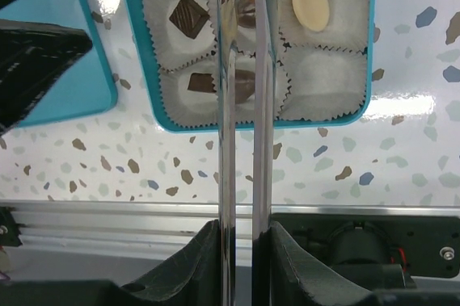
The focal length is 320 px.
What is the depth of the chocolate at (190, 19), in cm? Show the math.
Actual span ≈ 2.8 cm
Edge pixels: (176, 6), (201, 28)
Apparent span = sqrt((201 - 176)^2 + (28 - 6)^2) = 33 px
Distance from the camera = focal length * actual span / apparent span = 320 * 2.8 / 33 = 27.2 cm
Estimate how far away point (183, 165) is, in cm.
36.9
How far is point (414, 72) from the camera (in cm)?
26.6
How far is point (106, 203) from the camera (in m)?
0.43
